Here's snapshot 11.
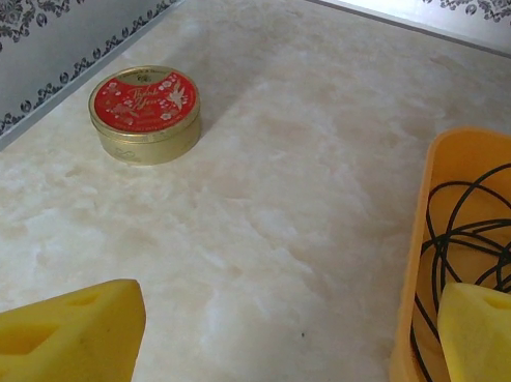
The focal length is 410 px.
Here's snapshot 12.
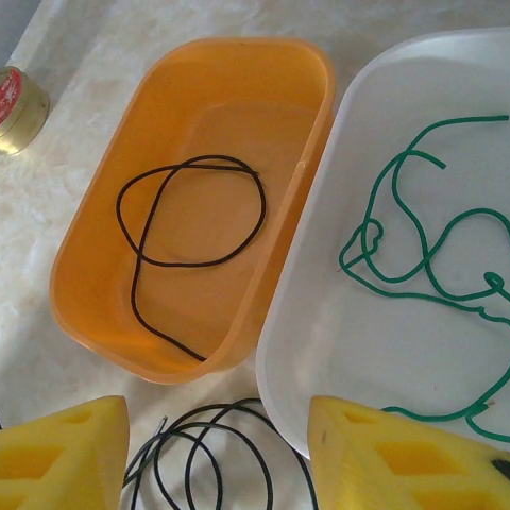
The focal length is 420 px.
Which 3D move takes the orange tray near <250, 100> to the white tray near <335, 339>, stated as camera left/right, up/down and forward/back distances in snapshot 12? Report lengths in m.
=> right 0.048 m; down 0.186 m; back 0.085 m
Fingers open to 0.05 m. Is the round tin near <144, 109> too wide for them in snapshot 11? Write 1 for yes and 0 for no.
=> 1
